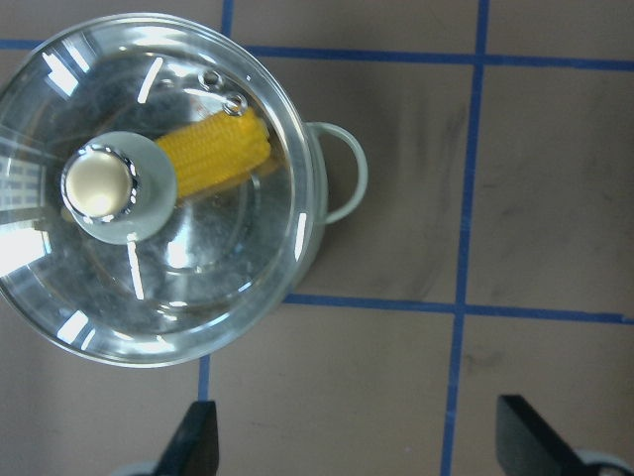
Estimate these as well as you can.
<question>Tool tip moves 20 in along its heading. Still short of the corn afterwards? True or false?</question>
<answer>false</answer>
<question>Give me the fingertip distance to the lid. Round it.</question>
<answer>12 in</answer>
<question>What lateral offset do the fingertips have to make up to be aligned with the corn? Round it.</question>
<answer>left by 4 in</answer>
